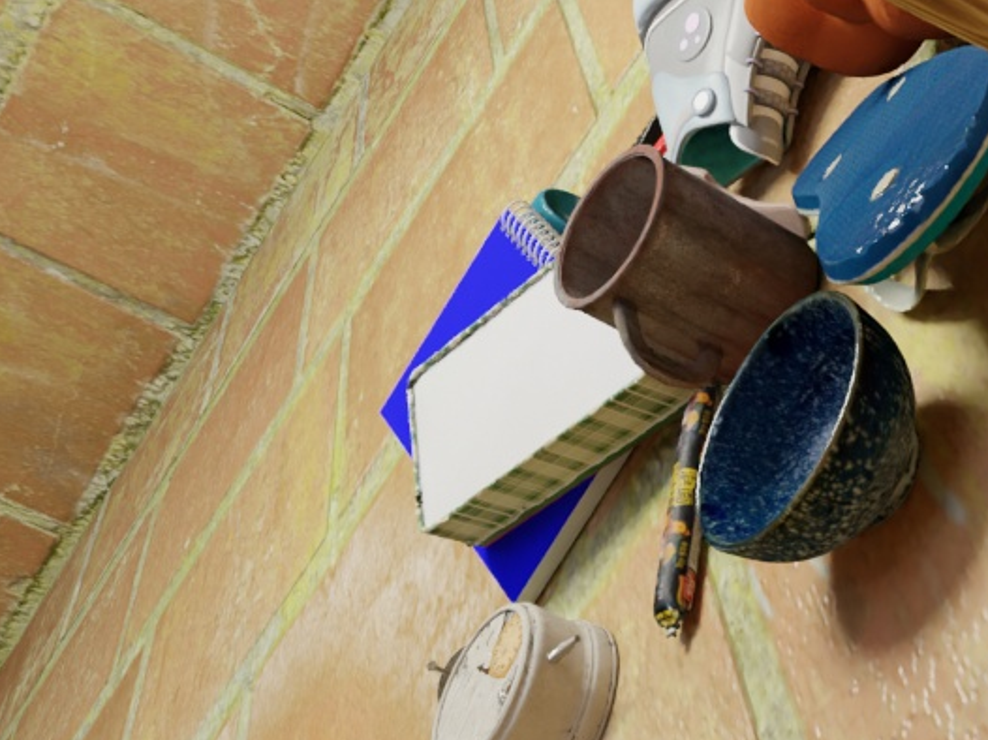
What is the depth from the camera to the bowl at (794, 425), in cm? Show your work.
Opposite edges: (812, 293), (812, 559)
Actual size parallel to the image plane: about 10.9 cm
Size in pixels = 559 - 293 = 266 px
Focal length: about 1720 px
Distance from the camera = focal length * actual size / size in pixels = 1720 * 10.9 / 266 = 70.5 cm
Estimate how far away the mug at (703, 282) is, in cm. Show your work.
Opposite edges: (583, 194), (760, 337)
Actual size parallel to the image plane: about 11.3 cm
Size in pixels = sqrt((760 - 583)^2 + (337 - 194)^2) = 228 px
Distance from the camera = focal length * actual size / size in pixels = 1720 * 11.3 / 228 = 85.2 cm
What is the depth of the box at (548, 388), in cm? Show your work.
Opposite edges: (420, 529), (646, 371)
Actual size parallel to the image plane: about 15.6 cm
Size in pixels = sqrt((646 - 420)^2 + (529 - 371)^2) = 276 px
Distance from the camera = focal length * actual size / size in pixels = 1720 * 15.6 / 276 = 97.2 cm
